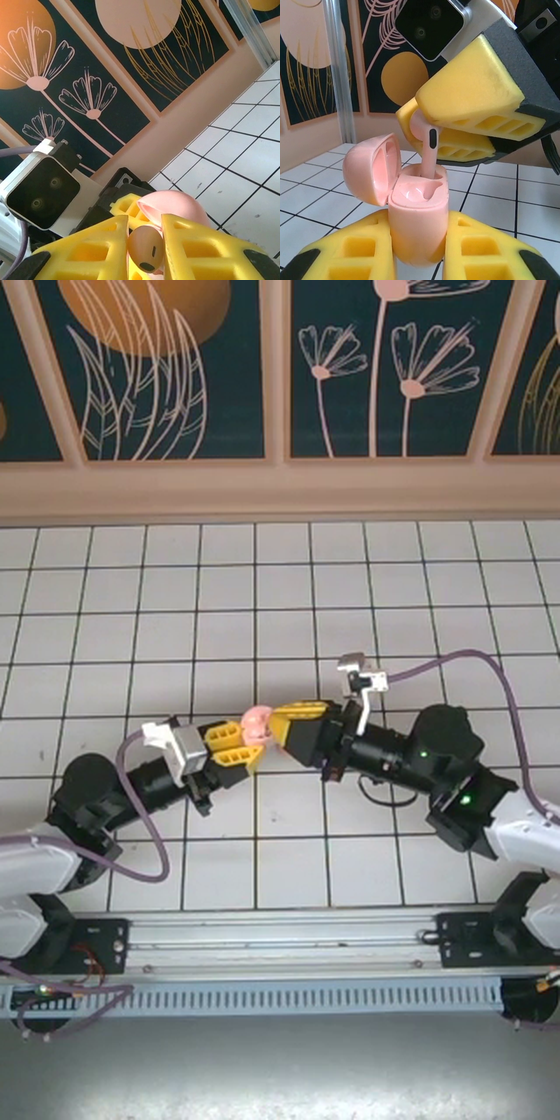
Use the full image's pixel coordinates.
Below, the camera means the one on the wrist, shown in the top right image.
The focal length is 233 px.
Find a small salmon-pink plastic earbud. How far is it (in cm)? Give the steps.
Pixel: (429, 152)
Edges: (420, 110), (434, 174)
Span in the image = sqrt((434 - 420)^2 + (174 - 110)^2) = 66 px
Real span: about 2.7 cm
Distance from the camera = focal length * real span / span in the image = 233 * 2.7 / 66 = 9.5 cm
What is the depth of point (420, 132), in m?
0.096
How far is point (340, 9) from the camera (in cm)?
79.6
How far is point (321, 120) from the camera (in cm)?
81.7
